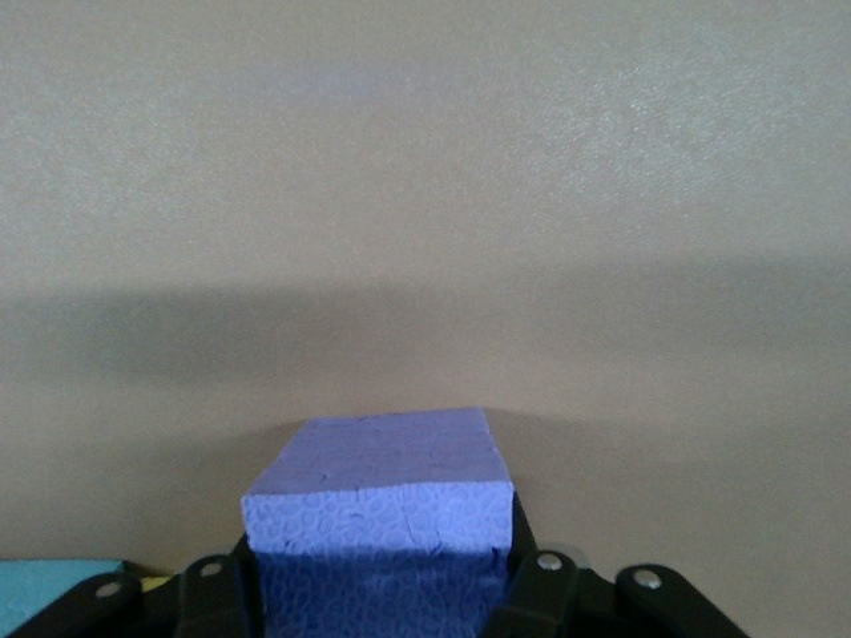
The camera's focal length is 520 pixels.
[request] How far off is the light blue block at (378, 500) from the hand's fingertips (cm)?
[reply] roughly 5.2 centimetres
